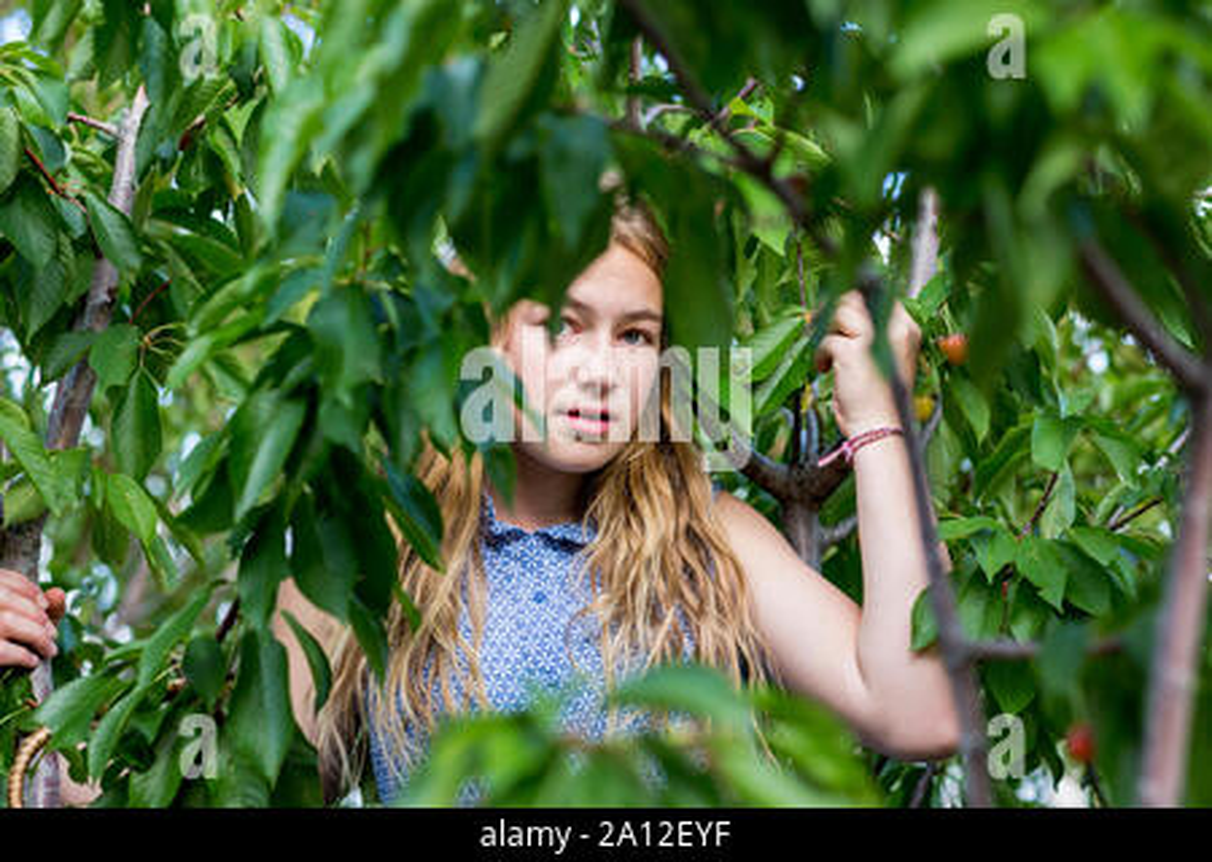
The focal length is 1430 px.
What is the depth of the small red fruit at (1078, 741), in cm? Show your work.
Edge pixels: (1081, 723), (1081, 763)
Real span ≈ 2.6 cm
Span in the image = 763 - 723 = 40 px
Distance = focal length × real span / span in the image = 1430 × 2.6 / 40 = 93.0 cm
